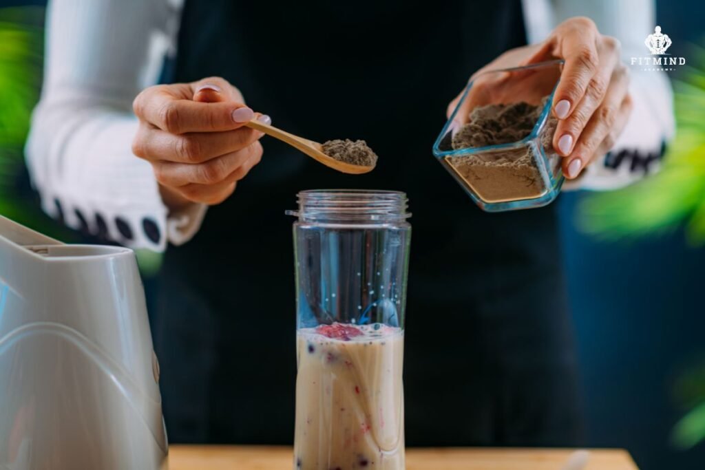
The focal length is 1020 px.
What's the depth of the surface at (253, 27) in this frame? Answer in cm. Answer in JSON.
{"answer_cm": 89.2}
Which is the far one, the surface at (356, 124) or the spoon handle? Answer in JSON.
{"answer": "surface at (356, 124)"}
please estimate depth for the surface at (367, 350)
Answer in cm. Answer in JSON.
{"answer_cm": 62.6}
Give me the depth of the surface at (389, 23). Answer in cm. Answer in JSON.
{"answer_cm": 87.7}
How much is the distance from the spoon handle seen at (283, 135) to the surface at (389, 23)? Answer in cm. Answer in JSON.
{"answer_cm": 27.2}
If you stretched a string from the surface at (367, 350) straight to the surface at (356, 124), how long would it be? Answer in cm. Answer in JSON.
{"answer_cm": 31.3}
